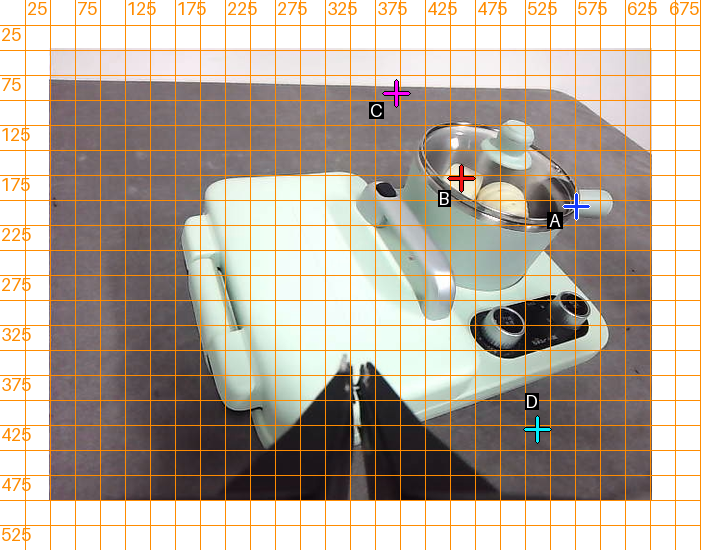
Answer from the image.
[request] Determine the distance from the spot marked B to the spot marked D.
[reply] 25.0 cm
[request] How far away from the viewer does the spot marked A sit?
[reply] 39.0 cm
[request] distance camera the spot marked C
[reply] 83.0 cm
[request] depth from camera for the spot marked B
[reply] 43.3 cm
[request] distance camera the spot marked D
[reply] 39.5 cm
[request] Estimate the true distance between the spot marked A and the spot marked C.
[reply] 54.0 cm
